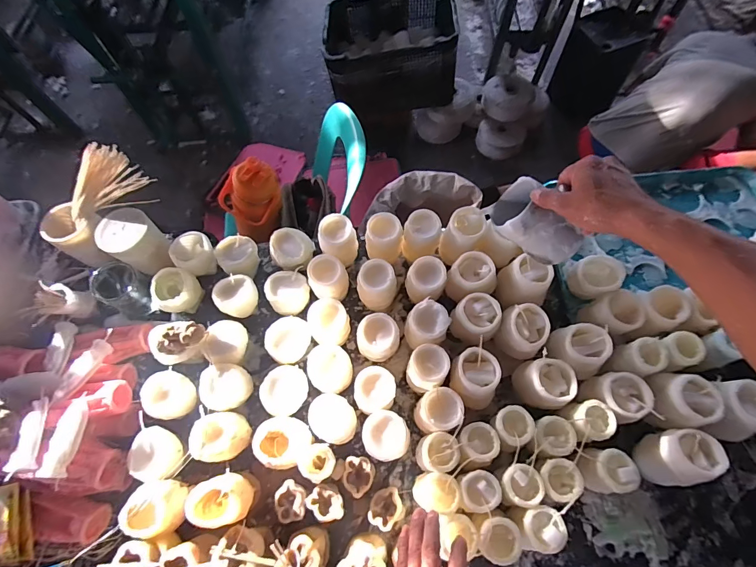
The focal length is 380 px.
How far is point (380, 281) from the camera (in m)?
0.623
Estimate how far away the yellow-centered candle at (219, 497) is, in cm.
52.9
